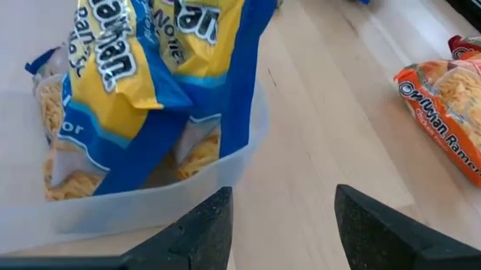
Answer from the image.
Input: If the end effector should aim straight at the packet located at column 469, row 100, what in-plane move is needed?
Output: Right by 15.5 cm, up by 2.0 cm.
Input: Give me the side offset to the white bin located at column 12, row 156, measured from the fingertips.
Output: Left by 16.6 cm.
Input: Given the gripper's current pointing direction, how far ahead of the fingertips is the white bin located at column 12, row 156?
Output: 7.0 cm.
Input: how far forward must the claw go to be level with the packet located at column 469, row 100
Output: 12.5 cm.
